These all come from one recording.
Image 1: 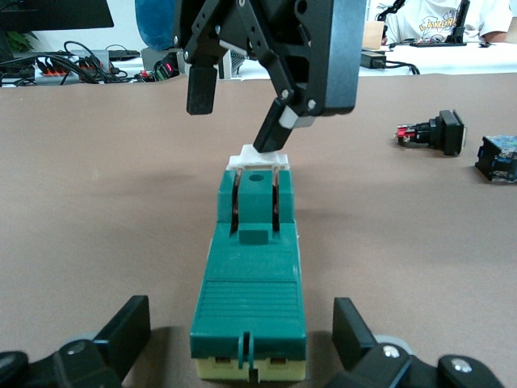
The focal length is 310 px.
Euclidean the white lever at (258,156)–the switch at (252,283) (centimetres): 10.1
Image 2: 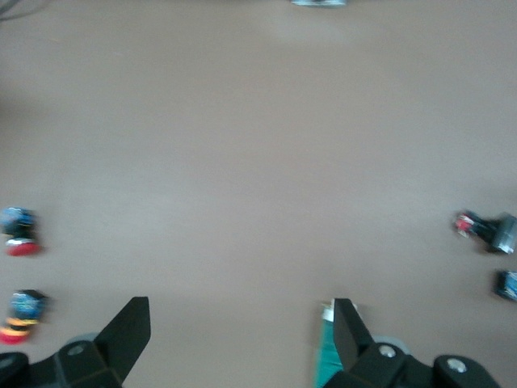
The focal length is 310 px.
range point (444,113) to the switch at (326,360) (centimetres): 39.8
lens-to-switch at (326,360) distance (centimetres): 41.1
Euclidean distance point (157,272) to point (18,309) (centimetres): 21.6
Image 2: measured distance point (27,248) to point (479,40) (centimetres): 79.6
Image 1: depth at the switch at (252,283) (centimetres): 13.1
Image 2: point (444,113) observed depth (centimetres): 47.4
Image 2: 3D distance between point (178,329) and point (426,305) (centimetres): 35.8
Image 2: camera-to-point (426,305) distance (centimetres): 42.7
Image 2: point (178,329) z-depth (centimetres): 46.6
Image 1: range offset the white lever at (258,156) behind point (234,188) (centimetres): 3.5
